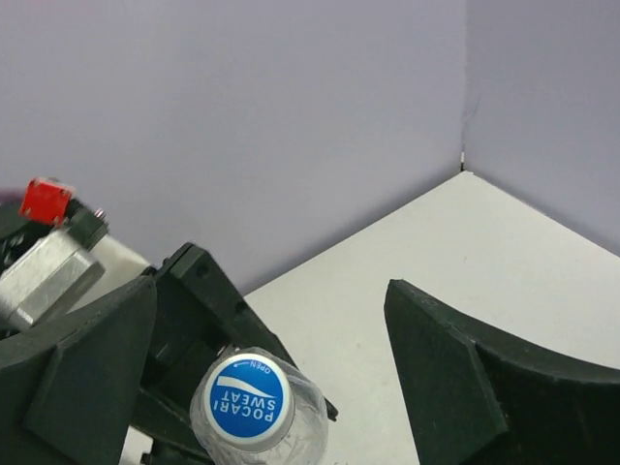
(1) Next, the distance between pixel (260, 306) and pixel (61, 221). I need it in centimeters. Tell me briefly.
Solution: The real-world distance between pixel (260, 306) and pixel (61, 221) is approximately 65.4 cm.
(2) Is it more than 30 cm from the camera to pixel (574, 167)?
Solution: yes
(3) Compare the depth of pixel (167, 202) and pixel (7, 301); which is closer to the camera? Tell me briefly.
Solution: Comparing how far pixel (167, 202) and pixel (7, 301) are from the camera, the nearer is pixel (7, 301).
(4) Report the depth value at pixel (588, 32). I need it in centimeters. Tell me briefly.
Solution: From the viewpoint of this photo, pixel (588, 32) is 61.9 cm away.
